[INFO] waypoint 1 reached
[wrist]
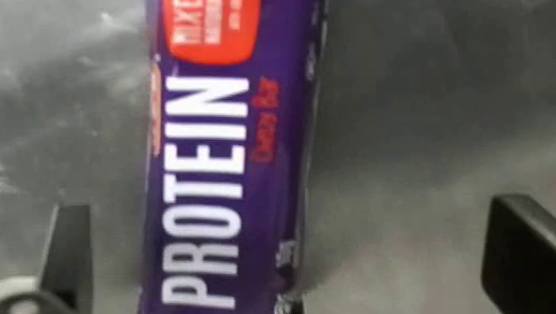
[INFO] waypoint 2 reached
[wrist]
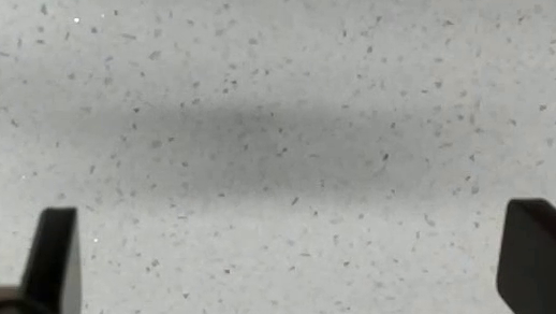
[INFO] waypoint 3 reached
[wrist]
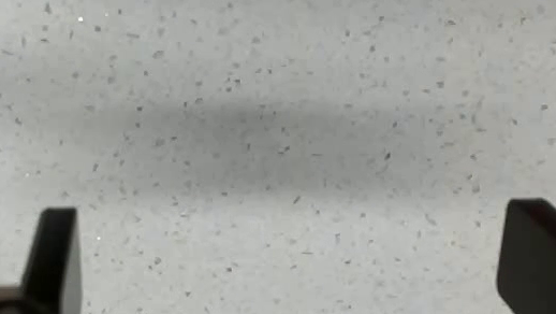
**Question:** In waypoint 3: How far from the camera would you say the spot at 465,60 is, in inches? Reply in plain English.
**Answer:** Approximately 12.4 in.

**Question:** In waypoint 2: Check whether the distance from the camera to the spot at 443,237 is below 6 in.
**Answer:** no

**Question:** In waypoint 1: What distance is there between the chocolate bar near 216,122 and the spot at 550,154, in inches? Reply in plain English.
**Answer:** roughly 3.1 in

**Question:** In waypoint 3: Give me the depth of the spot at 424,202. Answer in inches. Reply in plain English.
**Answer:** Looks like 13.4 in.

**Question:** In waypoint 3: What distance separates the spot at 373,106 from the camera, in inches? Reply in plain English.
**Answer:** Approximately 12.5 in.

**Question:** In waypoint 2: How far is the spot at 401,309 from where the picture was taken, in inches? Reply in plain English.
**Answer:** Estimated at 14.3 in.

